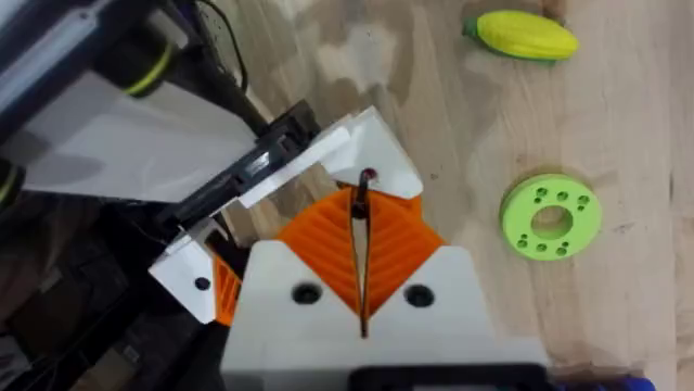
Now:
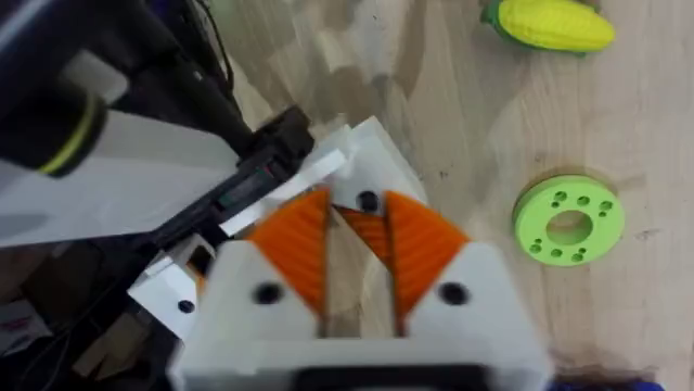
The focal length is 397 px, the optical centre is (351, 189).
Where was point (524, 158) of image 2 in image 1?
[507, 158]
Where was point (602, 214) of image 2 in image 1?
[580, 208]
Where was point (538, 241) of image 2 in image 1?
[524, 236]
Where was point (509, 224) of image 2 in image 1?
[496, 220]
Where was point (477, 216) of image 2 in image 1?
[467, 214]
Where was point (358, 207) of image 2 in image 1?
[361, 182]
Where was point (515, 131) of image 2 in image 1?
[497, 134]
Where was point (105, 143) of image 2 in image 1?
[161, 100]
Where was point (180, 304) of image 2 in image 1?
[197, 282]
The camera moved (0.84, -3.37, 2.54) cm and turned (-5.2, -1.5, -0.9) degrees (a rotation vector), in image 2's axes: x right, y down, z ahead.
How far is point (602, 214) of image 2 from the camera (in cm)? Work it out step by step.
Same point in image 1: (580, 208)
Lens distortion: small
Without the rotation = (580, 208) rotated by (5.2, 1.5, 0.9) degrees = (594, 176)
Parallax in y = 176 - 214 = -38 px
Pixels from centre = 176 - 189 = -13 px
Depth = (focal length * move down - pixels from centre * move ahead) / parallax = (397 * (-3.37) - (-13) * 2.54) / (-38) = (-1337.89 - (-33.02)) / (-38) = -1304.87 / (-38) = 34.3 cm
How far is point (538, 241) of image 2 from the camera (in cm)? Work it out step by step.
Same point in image 1: (524, 236)
Lens distortion: small
Without the rotation = (524, 236) rotated by (5.2, 1.5, 0.9) degrees = (535, 203)
Parallax in y = 203 - 241 = -38 px
Pixels from centre = 203 - 189 = 14 px
Depth = (focal length * move down - pixels from centre * move ahead) / parallax = (397 * (-3.37) - 14 * 2.54) / (-38) = (-1337.89 - 35.56) / (-38) = -1373.45 / (-38) = 36.1 cm
